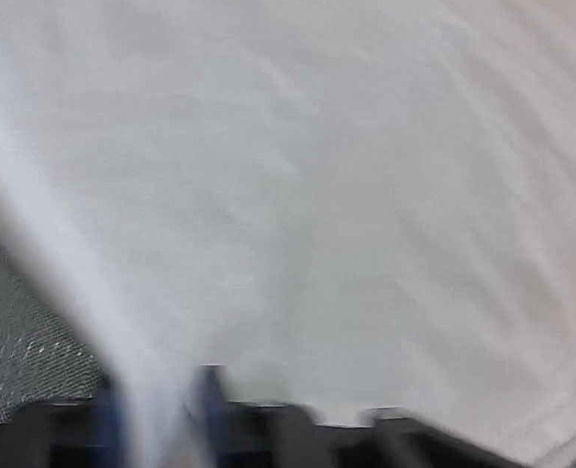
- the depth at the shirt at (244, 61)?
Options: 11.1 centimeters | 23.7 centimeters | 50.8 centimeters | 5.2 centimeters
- 23.7 centimeters
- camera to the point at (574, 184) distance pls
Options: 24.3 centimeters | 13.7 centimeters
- 24.3 centimeters
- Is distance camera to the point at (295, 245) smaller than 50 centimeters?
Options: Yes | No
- Yes
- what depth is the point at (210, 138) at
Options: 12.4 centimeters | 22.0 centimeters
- 22.0 centimeters
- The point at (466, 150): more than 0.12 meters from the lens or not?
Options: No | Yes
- Yes
